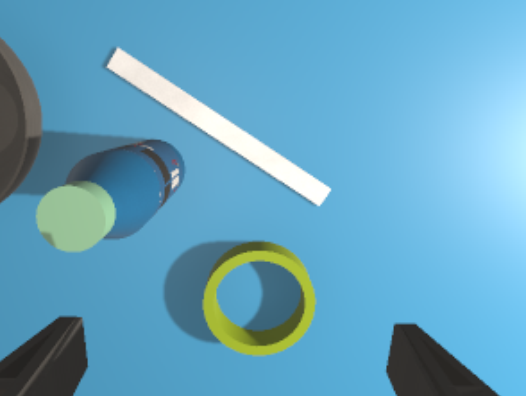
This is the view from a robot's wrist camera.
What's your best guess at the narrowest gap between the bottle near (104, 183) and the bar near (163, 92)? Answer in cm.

2.5

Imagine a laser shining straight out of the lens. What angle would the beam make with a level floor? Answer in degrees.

77

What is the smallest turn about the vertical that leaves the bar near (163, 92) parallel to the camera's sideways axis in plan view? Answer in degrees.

34

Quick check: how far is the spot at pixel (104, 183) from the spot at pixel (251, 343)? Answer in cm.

21.0

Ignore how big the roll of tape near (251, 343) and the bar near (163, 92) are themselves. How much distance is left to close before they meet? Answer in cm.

4.7

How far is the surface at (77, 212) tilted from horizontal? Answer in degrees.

0

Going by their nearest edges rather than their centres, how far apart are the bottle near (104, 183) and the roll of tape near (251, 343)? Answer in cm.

6.9

